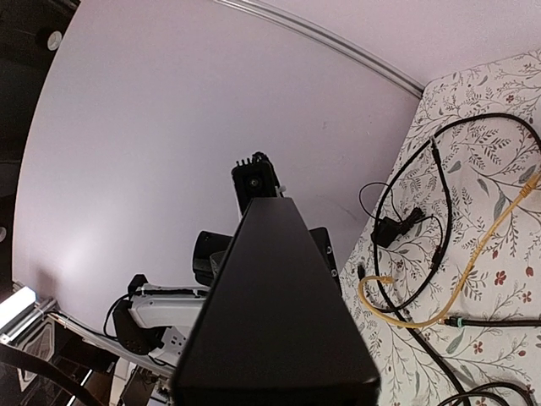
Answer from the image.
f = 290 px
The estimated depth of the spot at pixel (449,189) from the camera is 39.2 cm.
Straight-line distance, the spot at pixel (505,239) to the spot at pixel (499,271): 3.8 cm.
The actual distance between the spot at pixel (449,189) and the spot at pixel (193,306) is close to 42.2 cm.
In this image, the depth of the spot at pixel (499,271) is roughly 24.5 cm.
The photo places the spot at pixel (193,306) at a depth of 38.2 cm.
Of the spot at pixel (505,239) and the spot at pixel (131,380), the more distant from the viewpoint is the spot at pixel (131,380).
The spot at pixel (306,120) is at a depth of 64.6 cm.
